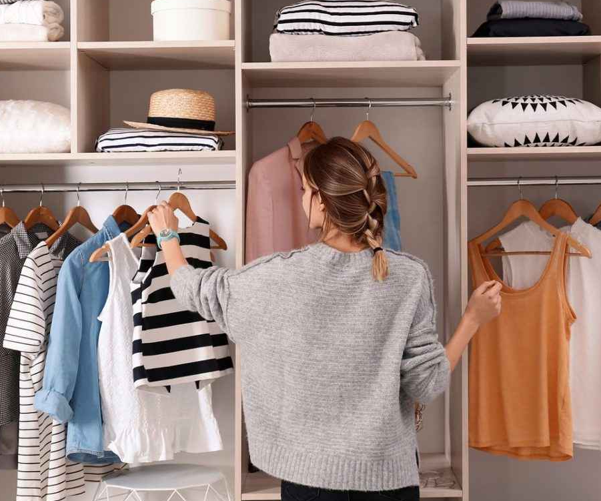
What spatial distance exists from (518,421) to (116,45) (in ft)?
5.54

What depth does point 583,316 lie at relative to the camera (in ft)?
7.82

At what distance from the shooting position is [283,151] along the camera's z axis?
2.39 meters

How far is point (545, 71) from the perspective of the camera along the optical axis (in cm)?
267

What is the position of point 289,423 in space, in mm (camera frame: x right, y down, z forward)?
(-23, 387, 1721)

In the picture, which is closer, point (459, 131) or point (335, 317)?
point (335, 317)

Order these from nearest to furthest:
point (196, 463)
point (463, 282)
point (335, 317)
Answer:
point (335, 317), point (463, 282), point (196, 463)

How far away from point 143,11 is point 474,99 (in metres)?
1.23

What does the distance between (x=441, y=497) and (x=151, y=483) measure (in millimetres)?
978

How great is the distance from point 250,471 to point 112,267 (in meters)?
0.79

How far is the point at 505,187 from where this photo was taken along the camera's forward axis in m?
2.69

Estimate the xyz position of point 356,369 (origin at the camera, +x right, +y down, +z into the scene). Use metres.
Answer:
(0.12, 0.26, 1.68)

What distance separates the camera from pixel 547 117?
2261 mm

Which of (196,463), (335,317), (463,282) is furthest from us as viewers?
(196,463)

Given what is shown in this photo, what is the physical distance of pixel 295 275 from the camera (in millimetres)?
1669

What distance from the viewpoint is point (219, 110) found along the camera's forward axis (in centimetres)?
272

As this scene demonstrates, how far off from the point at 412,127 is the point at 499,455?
120cm

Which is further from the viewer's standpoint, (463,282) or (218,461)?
(218,461)

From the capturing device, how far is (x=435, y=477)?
2442mm

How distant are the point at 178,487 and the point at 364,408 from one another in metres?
1.06

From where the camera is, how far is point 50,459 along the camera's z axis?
2362 mm

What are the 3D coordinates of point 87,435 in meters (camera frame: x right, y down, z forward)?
(-0.64, 0.55, 2.33)
